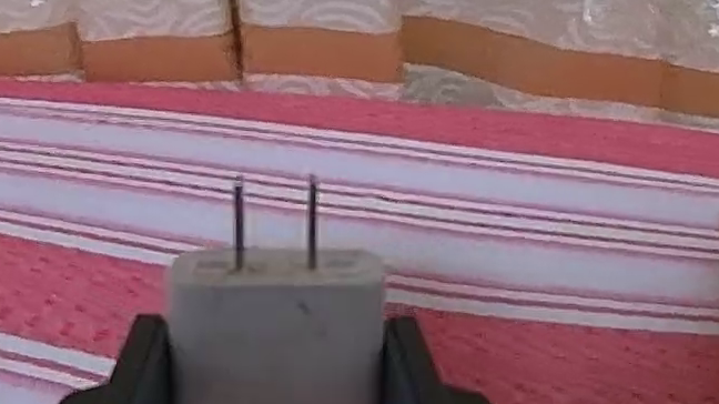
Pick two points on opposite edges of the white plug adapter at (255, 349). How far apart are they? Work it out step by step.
Real span ≈ 3.5 cm
Opposite edges: (171, 348), (381, 352)
Span in the image = √((381 − 171)² + (352 − 348)²) = 210 px
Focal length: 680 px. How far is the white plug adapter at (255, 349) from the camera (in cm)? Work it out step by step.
Depth = focal length × real span / span in the image = 680 × 3.5 / 210 = 11.3 cm
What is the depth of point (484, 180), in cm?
30.6
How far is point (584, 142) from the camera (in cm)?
33.5
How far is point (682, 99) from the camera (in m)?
0.353
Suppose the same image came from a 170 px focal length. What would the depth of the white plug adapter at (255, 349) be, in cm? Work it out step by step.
Depth = focal length × real span / span in the image = 170 × 3.5 / 210 = 2.8 cm
